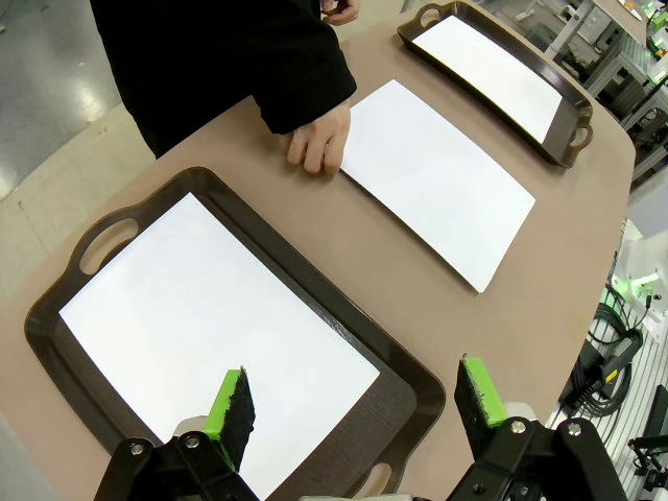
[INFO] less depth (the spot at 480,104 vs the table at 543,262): The table at 543,262.
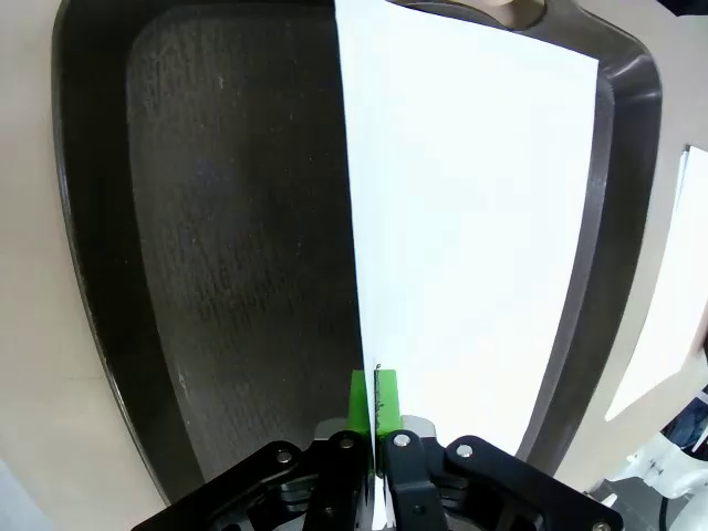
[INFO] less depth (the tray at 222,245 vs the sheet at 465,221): The tray.
